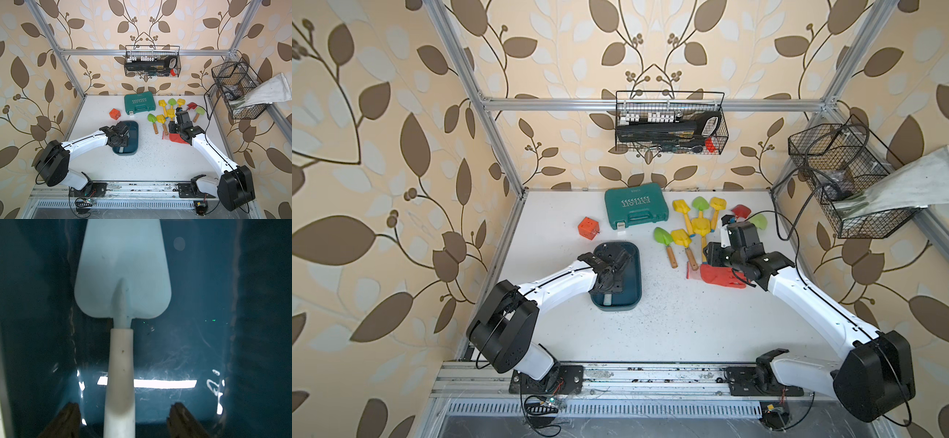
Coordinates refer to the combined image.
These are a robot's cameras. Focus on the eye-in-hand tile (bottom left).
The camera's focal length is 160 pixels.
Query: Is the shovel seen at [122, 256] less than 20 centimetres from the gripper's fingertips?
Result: yes
